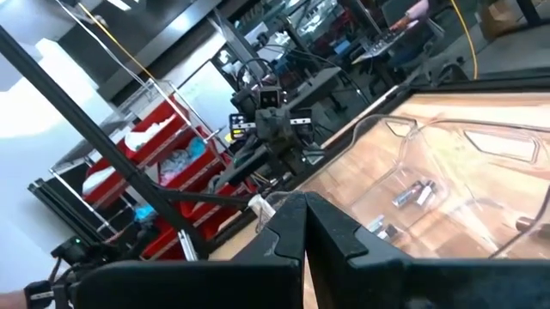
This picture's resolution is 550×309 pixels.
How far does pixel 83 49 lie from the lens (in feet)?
9.305

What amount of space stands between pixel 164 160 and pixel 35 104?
4.079 feet

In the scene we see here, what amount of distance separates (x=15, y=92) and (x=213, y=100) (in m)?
1.677

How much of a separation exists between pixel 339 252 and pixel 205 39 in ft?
10.582

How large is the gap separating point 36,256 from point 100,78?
1802 millimetres

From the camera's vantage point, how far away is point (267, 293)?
3.4 cm

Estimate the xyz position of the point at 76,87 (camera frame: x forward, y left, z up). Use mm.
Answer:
(2756, 2012, 669)

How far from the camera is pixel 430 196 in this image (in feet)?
1.259

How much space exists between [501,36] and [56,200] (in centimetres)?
425.3

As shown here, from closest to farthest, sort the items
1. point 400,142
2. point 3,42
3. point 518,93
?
point 518,93 → point 400,142 → point 3,42

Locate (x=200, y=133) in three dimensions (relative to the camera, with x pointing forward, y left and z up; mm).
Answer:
(2485, 692, 191)

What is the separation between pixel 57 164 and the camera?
231.9 centimetres

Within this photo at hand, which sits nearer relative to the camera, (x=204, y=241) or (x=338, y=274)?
(x=338, y=274)

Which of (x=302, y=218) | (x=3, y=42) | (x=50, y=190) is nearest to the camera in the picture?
(x=302, y=218)

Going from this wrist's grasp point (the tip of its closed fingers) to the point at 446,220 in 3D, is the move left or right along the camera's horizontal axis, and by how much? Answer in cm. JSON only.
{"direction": "right", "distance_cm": 19.1}

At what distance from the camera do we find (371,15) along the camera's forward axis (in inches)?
95.26

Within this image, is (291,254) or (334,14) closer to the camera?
(291,254)

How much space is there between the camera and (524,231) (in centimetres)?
26.1

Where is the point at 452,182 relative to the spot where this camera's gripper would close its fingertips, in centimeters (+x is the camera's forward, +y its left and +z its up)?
(26.8, -22.7, -1.9)

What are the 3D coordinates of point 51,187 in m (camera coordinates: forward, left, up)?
(2.212, 1.815, -0.262)

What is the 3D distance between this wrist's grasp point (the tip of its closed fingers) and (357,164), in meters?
0.545

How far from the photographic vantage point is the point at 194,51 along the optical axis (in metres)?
2.940

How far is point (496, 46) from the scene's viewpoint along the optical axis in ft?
8.589

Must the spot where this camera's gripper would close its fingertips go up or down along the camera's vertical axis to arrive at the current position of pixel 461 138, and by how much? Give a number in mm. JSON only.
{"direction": "up", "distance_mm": 45}

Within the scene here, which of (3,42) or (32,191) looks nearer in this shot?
(3,42)

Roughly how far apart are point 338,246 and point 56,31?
3.717m

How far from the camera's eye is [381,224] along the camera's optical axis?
405 mm
